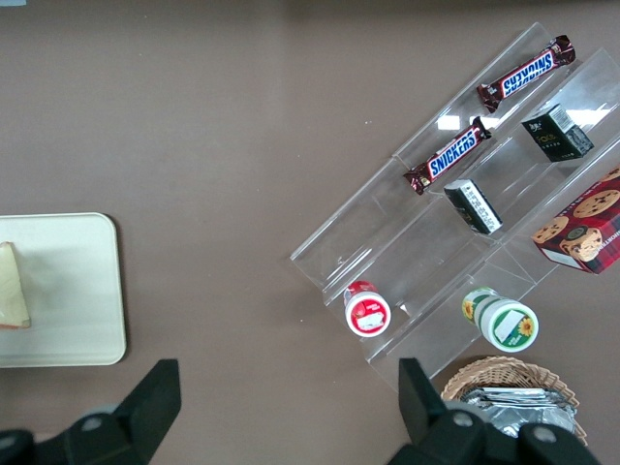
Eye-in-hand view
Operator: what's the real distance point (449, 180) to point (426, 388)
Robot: I'd say 20.2in.
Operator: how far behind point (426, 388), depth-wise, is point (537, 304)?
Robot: 20.1in farther.
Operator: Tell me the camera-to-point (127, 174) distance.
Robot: Around 24.3in.
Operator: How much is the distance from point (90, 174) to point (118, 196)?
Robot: They're about 2.2in apart.
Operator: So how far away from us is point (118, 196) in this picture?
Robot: Point (118, 196) sits about 24.4in away.
